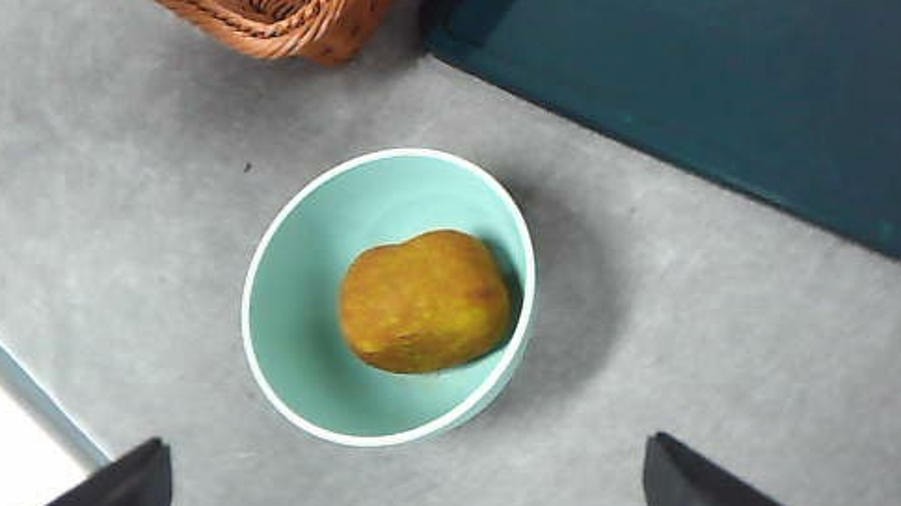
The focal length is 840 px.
How far do you have to raise or lower the gripper, in its own frame, to point straight at the dark tray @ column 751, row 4? I need it in millimetres. up by 44 millimetres
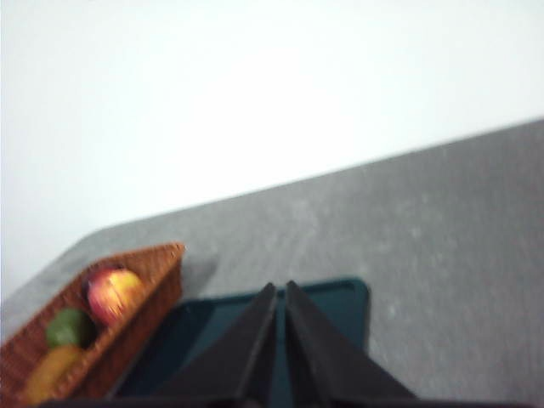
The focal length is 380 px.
How far do you have to raise or lower the gripper, in its own frame, to point straight at the dark tray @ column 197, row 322? I need it in millimetres. down by 238 millimetres
